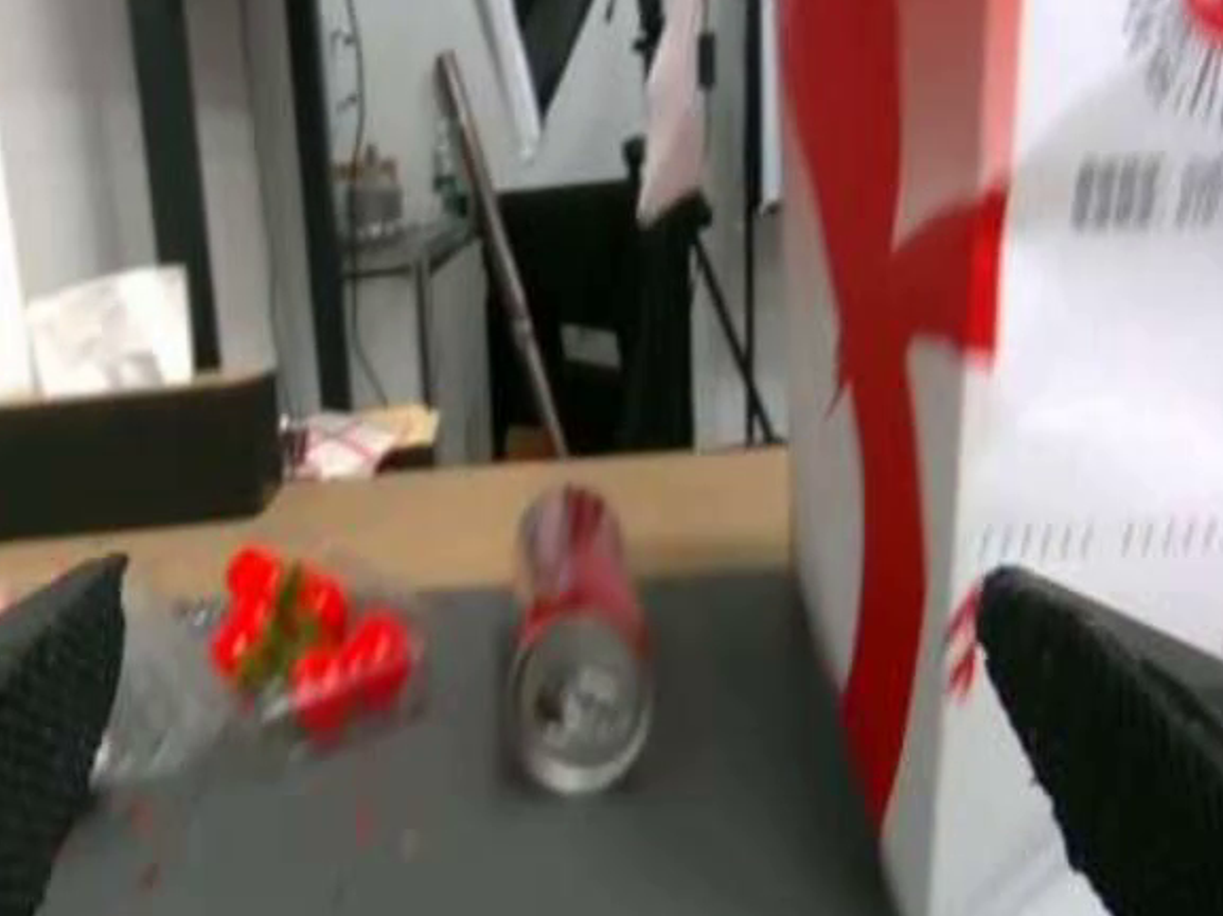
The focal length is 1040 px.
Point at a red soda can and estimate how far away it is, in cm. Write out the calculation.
Pixel: (581, 702)
Opposite edges: (516, 641), (647, 641)
Apparent size = 647 - 516 = 131 px
Physical size ≈ 4.8 cm
Distance from the camera = focal length * physical size / apparent size = 1040 * 4.8 / 131 = 38.1 cm
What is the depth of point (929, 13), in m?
0.252
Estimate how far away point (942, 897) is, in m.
0.270
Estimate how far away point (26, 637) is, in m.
0.097
